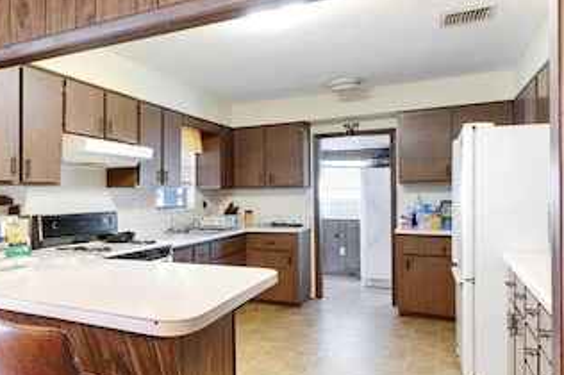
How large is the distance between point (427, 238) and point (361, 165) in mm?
2606

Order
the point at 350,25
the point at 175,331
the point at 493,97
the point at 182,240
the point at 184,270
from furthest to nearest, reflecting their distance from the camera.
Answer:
the point at 493,97
the point at 182,240
the point at 350,25
the point at 184,270
the point at 175,331

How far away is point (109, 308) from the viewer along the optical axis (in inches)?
53.1

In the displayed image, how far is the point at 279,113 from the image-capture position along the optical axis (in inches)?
233

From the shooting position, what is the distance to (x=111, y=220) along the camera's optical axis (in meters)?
4.06

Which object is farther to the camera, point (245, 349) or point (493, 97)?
point (493, 97)

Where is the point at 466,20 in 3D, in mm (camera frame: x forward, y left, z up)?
(3488, -1169, 1122)

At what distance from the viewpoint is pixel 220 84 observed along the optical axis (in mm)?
4944

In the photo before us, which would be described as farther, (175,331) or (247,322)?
(247,322)

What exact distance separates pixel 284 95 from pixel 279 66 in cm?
134

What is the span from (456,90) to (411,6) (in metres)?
2.30

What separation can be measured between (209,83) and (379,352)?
289 cm

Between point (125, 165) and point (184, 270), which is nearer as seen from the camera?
point (184, 270)

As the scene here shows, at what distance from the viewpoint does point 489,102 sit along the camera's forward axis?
5106 millimetres

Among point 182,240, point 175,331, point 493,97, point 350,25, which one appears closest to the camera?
point 175,331

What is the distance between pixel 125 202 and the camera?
4.37 m

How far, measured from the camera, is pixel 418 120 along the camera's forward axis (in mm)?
5356

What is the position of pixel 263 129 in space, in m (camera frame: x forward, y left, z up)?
(5.91, 0.28, 0.72)

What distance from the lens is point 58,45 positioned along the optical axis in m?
1.91

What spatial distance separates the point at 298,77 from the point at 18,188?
2.87 m

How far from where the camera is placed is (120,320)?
4.23ft

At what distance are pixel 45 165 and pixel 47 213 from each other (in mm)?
572

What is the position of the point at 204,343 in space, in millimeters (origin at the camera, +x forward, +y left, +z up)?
(1577, 268, -512)
